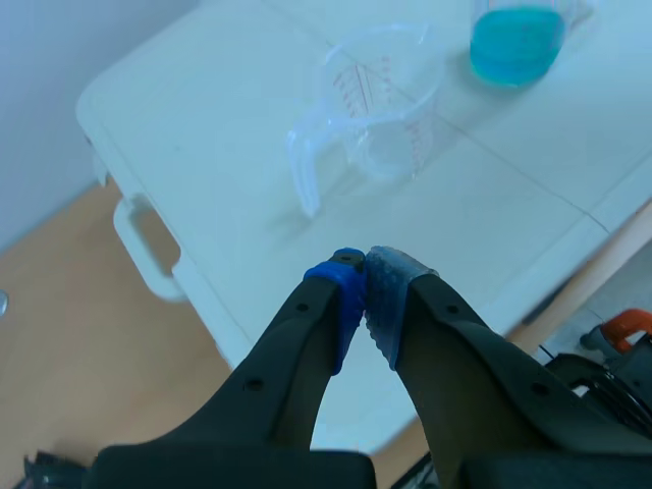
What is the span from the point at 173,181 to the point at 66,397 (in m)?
0.392

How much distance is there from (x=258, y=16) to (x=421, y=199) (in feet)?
1.090

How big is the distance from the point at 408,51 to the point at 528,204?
0.148m

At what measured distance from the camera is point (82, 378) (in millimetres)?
573

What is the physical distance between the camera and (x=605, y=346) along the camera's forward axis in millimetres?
499

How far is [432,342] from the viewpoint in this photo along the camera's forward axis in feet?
0.297

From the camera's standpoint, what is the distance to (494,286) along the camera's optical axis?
0.283 m

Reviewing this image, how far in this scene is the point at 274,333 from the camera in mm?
83

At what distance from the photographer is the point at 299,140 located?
293mm

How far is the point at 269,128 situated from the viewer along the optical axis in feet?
1.310

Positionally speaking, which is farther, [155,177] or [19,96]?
[19,96]

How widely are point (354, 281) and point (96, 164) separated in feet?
1.443

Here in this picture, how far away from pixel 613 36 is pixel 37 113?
2.466 feet

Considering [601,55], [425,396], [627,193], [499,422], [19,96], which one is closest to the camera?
[499,422]

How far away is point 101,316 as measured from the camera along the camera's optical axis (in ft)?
2.012

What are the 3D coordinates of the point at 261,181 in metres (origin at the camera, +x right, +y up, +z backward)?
(-0.063, 0.065, -0.372)

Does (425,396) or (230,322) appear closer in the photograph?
(425,396)

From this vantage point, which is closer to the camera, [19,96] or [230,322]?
[230,322]

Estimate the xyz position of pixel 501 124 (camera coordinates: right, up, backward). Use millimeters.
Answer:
(147, 109, -340)

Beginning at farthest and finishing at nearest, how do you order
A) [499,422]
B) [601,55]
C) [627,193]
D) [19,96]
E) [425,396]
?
1. [19,96]
2. [601,55]
3. [627,193]
4. [425,396]
5. [499,422]

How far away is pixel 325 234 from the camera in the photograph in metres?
0.332

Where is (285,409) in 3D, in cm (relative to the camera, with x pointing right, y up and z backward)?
(-0.7, -2.6, -6.5)

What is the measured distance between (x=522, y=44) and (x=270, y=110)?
0.236 metres
